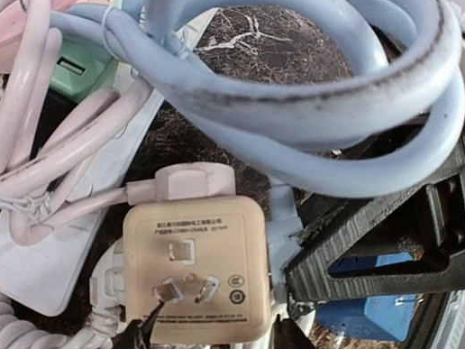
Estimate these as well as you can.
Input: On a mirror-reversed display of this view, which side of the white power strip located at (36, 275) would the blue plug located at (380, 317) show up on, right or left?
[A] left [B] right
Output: [A] left
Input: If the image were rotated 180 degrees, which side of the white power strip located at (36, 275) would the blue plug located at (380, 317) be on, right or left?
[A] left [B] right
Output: [A] left
